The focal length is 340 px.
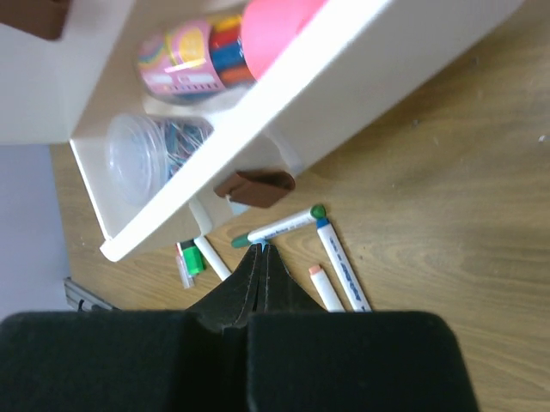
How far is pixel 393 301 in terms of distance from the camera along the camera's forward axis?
10.15 inches

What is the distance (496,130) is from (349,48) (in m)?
0.148

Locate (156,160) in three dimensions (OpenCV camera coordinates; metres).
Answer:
(-0.072, -0.028, 0.202)

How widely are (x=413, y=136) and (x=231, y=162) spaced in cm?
14.8

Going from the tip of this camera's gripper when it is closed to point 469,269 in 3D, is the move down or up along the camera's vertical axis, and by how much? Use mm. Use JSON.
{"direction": "down", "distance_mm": 21}

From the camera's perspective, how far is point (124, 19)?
0.157 metres

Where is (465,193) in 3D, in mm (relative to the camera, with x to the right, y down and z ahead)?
(119, -9, 213)

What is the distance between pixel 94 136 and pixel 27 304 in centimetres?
76.9

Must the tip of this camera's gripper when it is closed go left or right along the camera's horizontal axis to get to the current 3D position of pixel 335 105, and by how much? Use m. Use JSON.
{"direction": "right", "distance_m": 0.029}

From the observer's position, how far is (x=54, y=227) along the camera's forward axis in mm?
817

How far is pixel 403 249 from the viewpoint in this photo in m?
0.246

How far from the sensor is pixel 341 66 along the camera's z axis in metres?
0.105

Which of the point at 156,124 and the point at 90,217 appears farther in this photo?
the point at 90,217

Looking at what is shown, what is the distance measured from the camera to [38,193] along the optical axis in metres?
0.786

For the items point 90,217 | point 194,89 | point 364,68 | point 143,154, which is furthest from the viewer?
point 90,217

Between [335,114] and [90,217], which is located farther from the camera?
[90,217]

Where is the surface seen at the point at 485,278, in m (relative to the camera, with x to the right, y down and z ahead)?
(0.133, 0.045, 0.213)

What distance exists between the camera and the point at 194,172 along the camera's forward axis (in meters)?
0.148

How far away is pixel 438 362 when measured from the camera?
0.102 ft

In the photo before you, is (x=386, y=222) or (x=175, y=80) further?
(x=386, y=222)

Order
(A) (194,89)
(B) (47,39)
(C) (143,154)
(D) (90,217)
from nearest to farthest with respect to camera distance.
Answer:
(B) (47,39) < (A) (194,89) < (C) (143,154) < (D) (90,217)

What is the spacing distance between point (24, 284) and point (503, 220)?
952mm

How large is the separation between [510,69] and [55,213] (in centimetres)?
92.4

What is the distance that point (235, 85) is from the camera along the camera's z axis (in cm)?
17.5

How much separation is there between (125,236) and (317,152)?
4.93 inches

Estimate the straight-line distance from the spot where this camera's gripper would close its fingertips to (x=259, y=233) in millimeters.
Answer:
180

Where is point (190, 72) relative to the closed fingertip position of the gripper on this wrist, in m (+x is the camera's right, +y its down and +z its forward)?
(-0.040, -0.091, 0.028)
